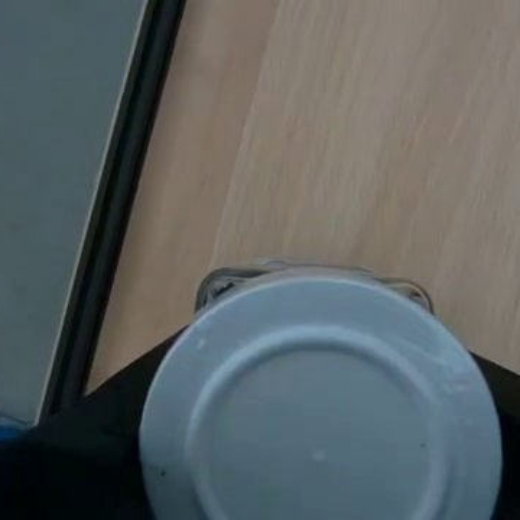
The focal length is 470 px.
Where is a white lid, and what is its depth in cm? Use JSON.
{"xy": [321, 412], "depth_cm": 6.1}
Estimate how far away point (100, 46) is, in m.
1.196
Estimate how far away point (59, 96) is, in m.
1.201
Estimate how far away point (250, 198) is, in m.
0.174
